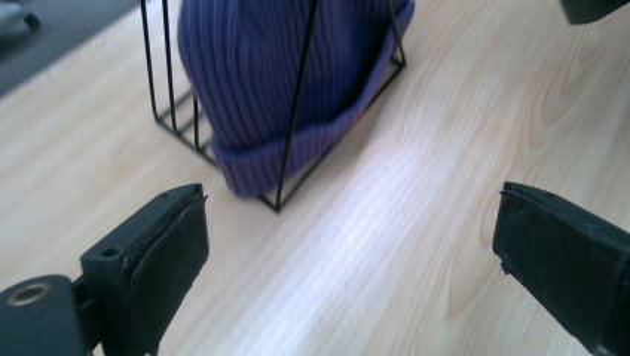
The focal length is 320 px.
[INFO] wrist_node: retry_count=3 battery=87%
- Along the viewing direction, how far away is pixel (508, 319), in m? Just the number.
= 0.202
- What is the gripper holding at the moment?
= Nothing, its jaws are open and empty
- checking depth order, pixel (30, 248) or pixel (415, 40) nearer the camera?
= pixel (30, 248)
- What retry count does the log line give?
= 3 retries
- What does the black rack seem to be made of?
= Thin metal wire
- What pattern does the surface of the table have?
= It has a pale wood-grain pattern with fine streaks.
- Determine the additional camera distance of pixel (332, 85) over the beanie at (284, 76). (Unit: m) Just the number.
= 0.042
